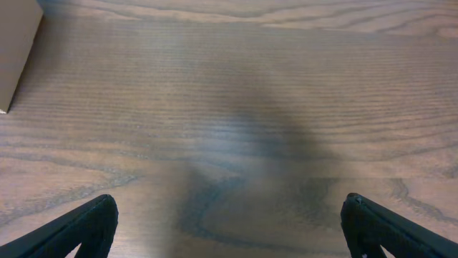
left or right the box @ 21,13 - Left.
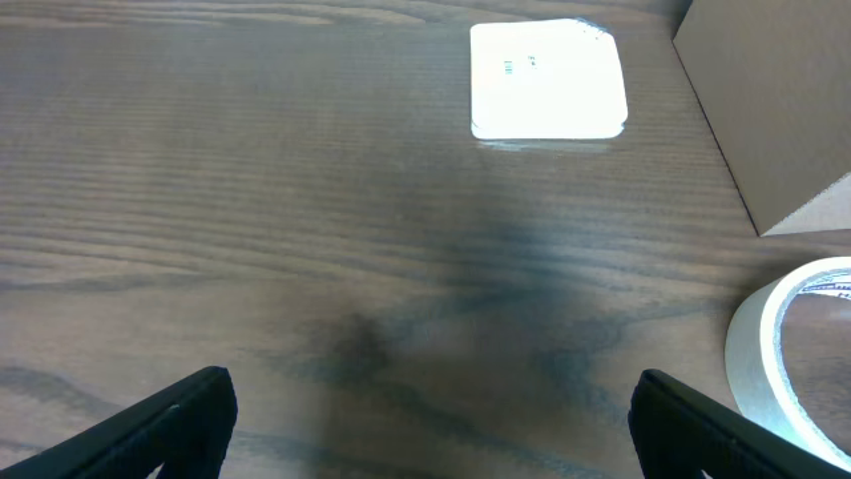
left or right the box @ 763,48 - Right.
